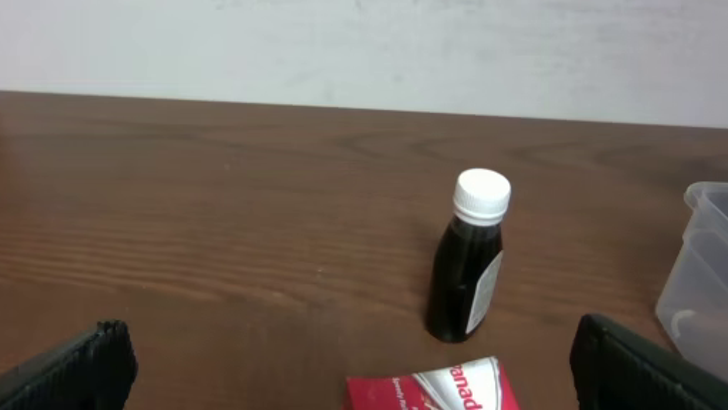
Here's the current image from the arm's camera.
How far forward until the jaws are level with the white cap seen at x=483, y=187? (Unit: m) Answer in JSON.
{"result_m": 0.157}
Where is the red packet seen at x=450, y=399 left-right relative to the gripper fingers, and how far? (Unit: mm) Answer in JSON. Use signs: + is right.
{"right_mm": 54}
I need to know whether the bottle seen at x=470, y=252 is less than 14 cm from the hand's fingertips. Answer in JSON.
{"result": false}
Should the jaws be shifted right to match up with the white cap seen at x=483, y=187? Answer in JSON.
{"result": true}
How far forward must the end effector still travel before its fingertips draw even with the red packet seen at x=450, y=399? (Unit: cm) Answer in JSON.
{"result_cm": 8.6}
